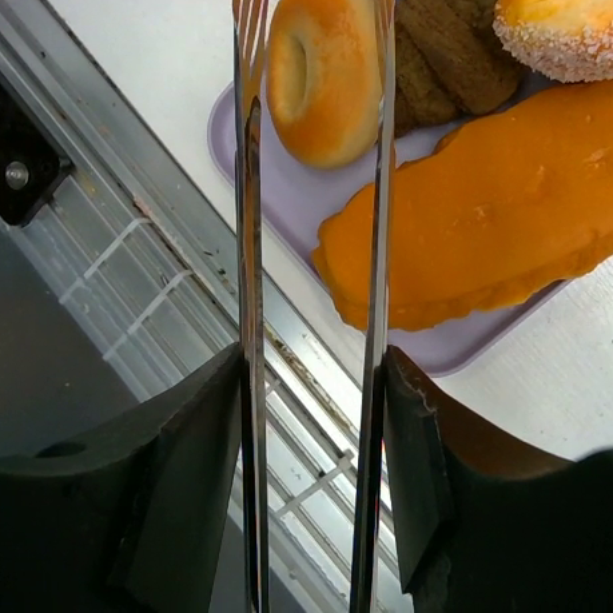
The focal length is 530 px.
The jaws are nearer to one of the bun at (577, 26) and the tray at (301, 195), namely the bun.
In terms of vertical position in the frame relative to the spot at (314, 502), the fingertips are further up.
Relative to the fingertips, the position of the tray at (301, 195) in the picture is higher.
